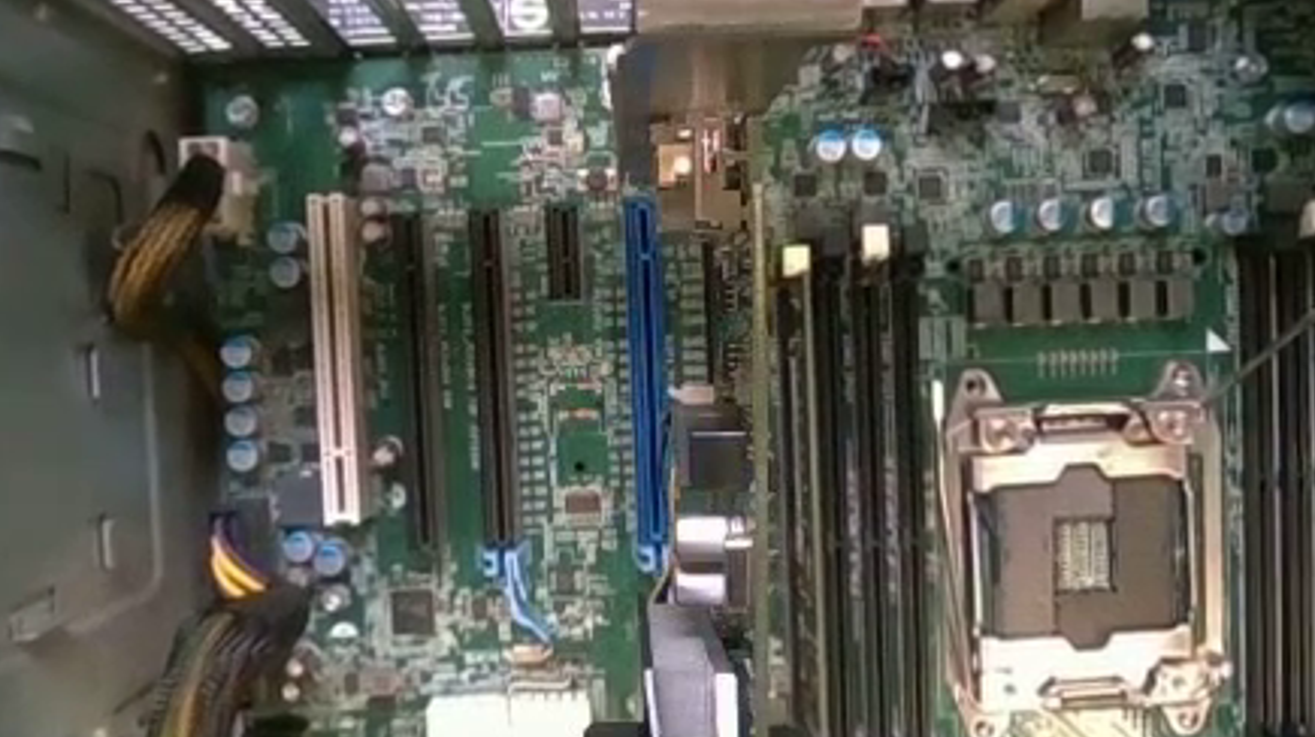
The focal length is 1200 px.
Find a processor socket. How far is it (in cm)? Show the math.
Position in the image: (1086, 505)
Edges: (1080, 402), (1090, 704)
Apparent size = √((1090 - 1080)² + (704 - 402)²) = 302 px
True size ≈ 8.2 cm
Depth = focal length × true size / apparent size = 1200 × 8.2 / 302 = 32.6 cm
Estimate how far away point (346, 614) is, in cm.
32.2
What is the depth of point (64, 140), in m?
0.26
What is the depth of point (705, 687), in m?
0.16
